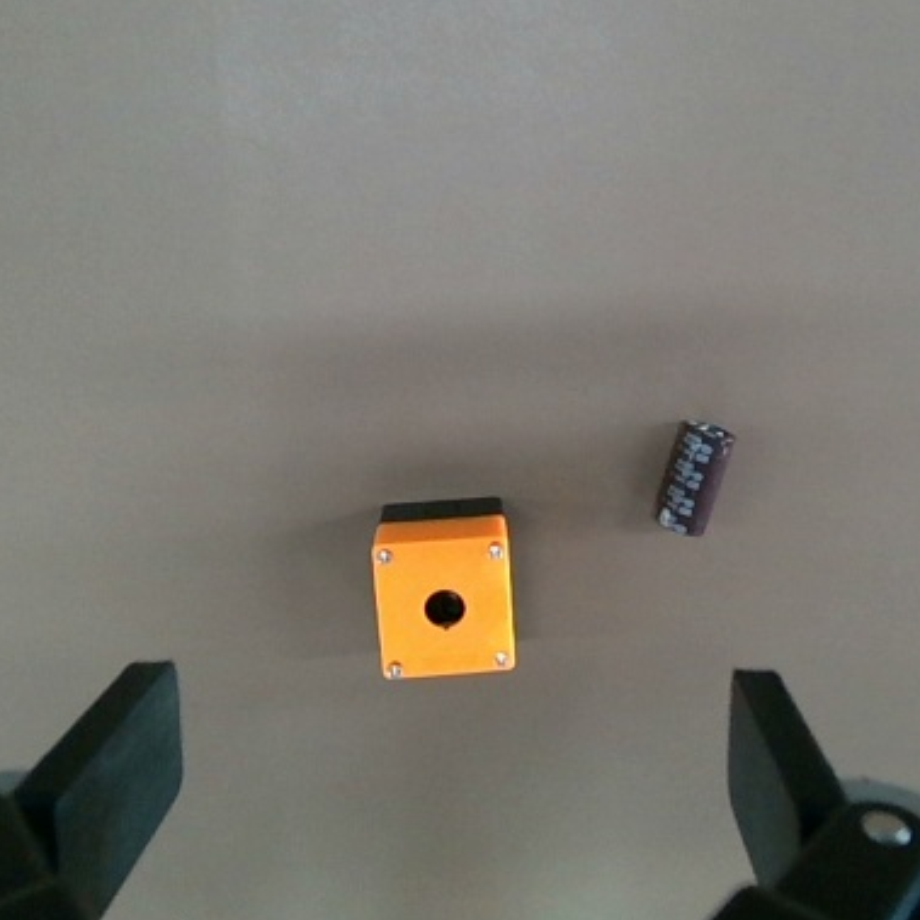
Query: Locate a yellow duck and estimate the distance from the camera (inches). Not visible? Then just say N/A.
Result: N/A
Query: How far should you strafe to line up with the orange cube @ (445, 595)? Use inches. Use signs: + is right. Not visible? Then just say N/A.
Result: -1.2
